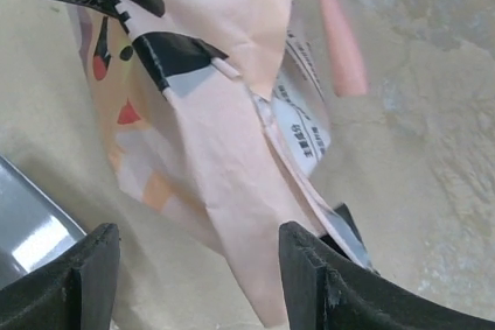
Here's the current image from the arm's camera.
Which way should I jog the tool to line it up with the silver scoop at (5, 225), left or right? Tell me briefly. In this image, the silver scoop at (5, 225) sits on the gripper's left.
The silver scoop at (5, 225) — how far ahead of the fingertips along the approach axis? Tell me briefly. The gripper's remaining advance to be level with the silver scoop at (5, 225) is 9.2 centimeters.
